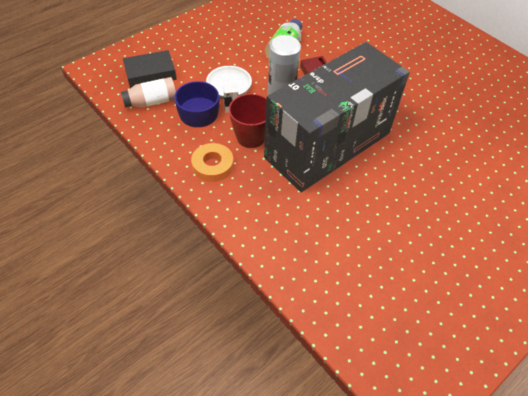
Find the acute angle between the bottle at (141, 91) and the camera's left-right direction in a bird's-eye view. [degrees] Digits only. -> 20
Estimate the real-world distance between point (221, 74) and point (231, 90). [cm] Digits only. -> 11.0
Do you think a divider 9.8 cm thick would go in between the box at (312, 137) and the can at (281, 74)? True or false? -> False
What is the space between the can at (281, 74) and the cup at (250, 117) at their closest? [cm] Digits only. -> 4.7
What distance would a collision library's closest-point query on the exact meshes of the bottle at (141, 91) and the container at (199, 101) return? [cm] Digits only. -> 0.9
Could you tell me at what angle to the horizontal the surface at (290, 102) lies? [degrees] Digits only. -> 0
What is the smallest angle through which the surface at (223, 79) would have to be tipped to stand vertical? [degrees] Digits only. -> 90
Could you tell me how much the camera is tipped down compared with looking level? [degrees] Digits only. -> 54
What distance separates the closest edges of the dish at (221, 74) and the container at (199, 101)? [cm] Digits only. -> 0.9
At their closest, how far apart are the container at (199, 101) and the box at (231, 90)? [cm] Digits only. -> 0.9
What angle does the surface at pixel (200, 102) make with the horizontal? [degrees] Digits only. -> 0
